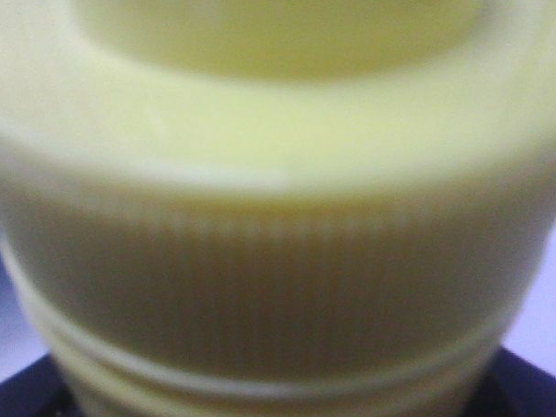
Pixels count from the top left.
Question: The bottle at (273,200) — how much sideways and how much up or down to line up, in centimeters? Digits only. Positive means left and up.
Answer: -0.1, +0.5

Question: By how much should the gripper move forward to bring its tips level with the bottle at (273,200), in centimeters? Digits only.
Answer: 7.1

